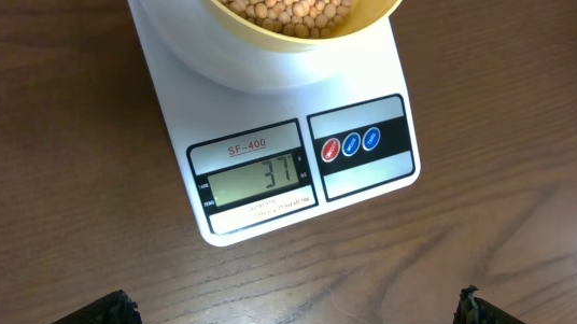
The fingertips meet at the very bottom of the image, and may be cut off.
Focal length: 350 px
Input: Is the gripper currently to the right of the display at (268, 175), so that it must move left?
[A] No [B] Yes
Output: [B] Yes
Input: How far forward is the display at (268, 175), measured from the fingertips along where the gripper points?
[A] 10.5 inches [B] 50.1 inches [C] 4.8 inches [D] 23.0 inches
Output: [C] 4.8 inches
Input: Gripper pointing at the scale at (290, 123) with under 2 inches of offset from its axis?
[A] Yes [B] No
Output: [A] Yes
